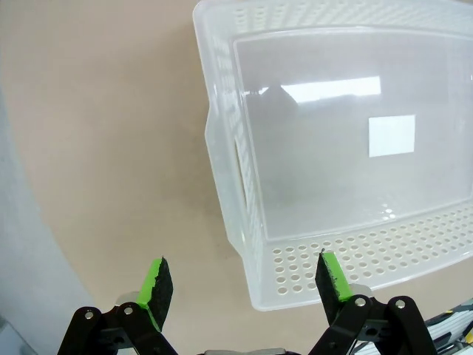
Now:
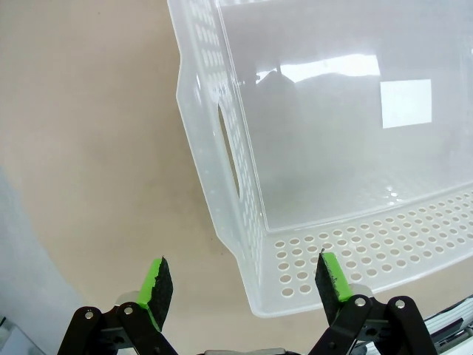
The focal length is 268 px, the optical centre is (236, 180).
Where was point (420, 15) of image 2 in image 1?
[410, 56]
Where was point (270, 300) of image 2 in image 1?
[268, 297]
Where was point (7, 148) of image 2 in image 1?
[32, 152]
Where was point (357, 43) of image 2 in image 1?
[352, 81]
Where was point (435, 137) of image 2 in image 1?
[418, 163]
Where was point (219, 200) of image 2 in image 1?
[231, 211]
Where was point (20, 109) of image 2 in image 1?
[49, 118]
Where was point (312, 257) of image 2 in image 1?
[304, 263]
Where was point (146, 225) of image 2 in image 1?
[161, 230]
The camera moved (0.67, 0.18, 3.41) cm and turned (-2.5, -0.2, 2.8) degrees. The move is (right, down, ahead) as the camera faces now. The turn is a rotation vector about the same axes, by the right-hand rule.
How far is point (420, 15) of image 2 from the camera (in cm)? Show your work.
Match in image 1: (410, 56)
Lens distortion: too large to triangulate
Depth by eye ≈ 13.8 cm
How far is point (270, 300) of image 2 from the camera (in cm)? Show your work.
Match in image 1: (268, 297)
Lens distortion: too large to triangulate
Depth by eye ≈ 16.2 cm
